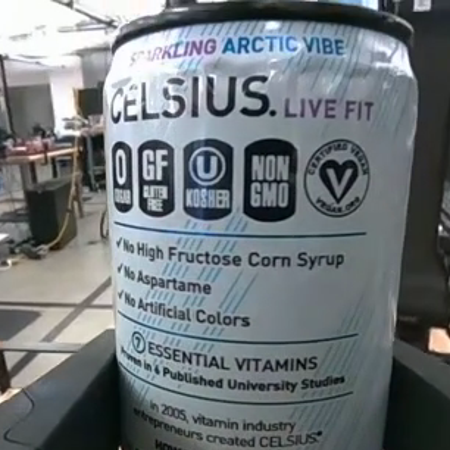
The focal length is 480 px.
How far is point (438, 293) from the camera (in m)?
0.48
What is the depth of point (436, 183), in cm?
43.9
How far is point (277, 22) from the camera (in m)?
0.06
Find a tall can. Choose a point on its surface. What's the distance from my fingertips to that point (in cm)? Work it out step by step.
Where the fingertips would meet: at (248, 352), depth ≈ 11.0 cm
Tall can: at (261, 88), depth ≈ 6.2 cm
Forward = object depth - fingertip depth = 6.2 - 11.0 = -4.8 cm
Right of the fingertips ≈ -0.3 cm
Down from the fingertips ≈ -4.3 cm
Distance = √(forward² + right² + down²) = √((-4.8)² + (-0.3)² + (-4.3)²) = 6.5 cm
